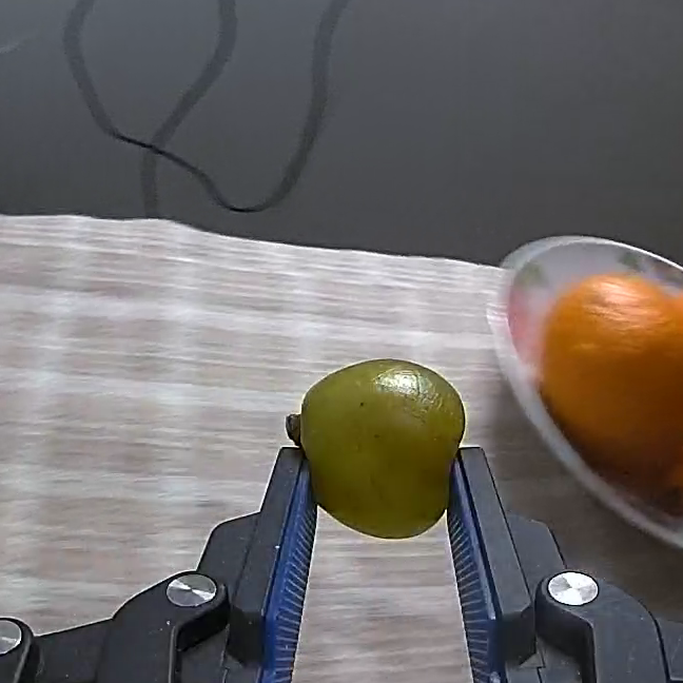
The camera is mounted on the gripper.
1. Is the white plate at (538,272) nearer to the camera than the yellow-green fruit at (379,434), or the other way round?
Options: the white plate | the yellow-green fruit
the yellow-green fruit
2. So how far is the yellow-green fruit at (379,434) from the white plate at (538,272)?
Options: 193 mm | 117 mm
193 mm
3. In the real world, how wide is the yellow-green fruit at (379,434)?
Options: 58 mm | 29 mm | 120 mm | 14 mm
29 mm
